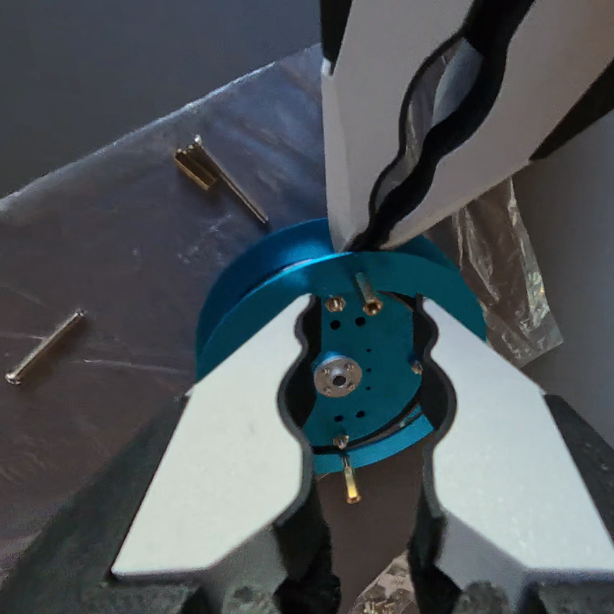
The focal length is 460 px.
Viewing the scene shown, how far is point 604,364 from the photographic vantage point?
0.244 metres

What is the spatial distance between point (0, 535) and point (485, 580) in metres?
0.233

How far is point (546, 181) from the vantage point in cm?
20.6

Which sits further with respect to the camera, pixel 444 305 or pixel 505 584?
pixel 444 305

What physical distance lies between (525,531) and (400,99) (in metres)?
0.101

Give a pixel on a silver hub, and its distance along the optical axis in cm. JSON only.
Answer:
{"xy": [337, 376], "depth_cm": 16.9}

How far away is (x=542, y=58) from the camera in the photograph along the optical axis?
106mm

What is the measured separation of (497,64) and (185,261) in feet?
0.430

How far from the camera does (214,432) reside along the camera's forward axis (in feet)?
0.284

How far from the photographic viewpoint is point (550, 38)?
0.337ft

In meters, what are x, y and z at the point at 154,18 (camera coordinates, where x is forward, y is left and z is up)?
(0.170, 0.048, 0.093)

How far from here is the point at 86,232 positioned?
0.186 meters

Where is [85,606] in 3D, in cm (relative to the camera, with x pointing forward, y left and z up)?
(6.0, 2.8, -3.9)

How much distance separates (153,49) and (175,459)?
0.479 feet

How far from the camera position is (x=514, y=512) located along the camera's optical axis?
0.063m

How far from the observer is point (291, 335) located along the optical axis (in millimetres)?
115
